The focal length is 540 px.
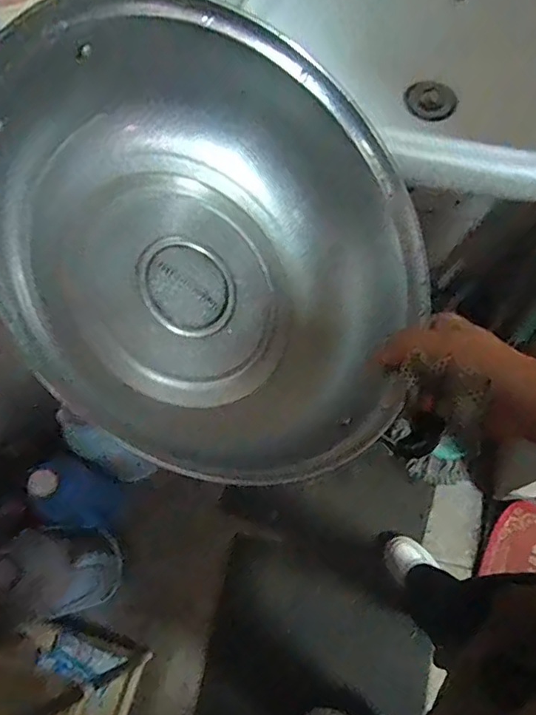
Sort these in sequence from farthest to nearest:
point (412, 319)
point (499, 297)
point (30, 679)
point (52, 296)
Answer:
point (499, 297) > point (30, 679) > point (412, 319) > point (52, 296)

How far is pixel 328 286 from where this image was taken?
15.62 inches

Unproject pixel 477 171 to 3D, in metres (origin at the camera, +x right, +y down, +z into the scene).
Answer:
(0.208, -0.182, 0.559)

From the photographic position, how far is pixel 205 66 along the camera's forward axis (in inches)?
14.19

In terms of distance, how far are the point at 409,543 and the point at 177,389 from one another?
98.6 centimetres

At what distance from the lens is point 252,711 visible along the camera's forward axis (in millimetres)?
1130

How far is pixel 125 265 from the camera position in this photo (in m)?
0.349

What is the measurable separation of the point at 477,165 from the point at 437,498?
879mm

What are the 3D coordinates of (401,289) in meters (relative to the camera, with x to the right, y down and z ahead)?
(0.091, -0.045, 0.373)

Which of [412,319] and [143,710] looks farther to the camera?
[143,710]

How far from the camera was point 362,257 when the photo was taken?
386 mm

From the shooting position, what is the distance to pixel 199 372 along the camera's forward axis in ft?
1.186

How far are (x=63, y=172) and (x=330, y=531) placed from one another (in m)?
1.054

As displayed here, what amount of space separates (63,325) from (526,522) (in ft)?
3.921

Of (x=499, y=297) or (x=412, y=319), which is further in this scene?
(x=499, y=297)

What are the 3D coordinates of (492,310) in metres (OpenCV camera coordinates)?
(0.550, -0.112, 1.336)

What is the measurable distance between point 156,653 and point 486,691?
99.2 centimetres

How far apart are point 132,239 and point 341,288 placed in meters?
0.145

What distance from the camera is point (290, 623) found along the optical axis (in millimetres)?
1193

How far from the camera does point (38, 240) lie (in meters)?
0.316

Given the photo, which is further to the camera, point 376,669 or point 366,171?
point 376,669

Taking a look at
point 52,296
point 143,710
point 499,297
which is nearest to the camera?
point 52,296

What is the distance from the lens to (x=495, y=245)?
1.233 m
